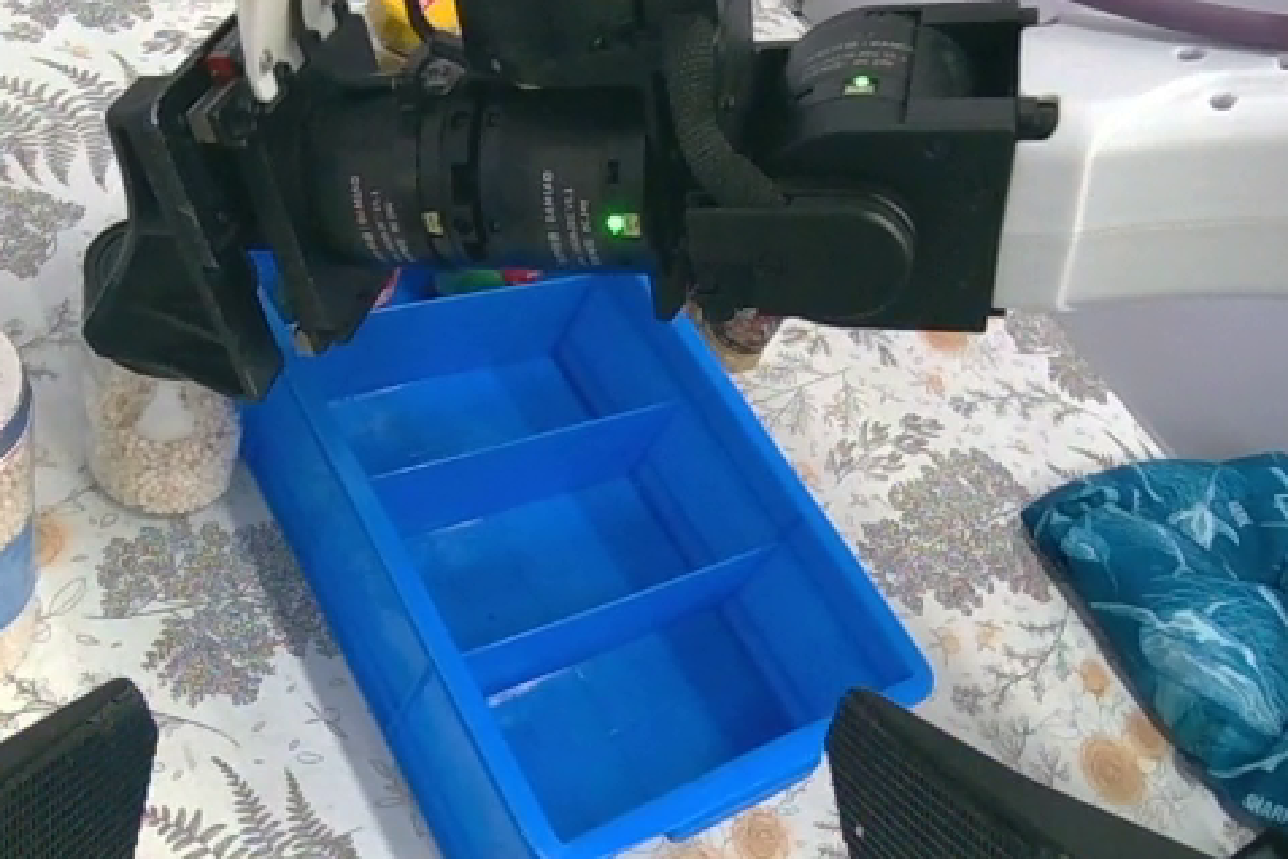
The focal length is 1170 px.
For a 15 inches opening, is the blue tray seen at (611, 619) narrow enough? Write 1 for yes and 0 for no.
1
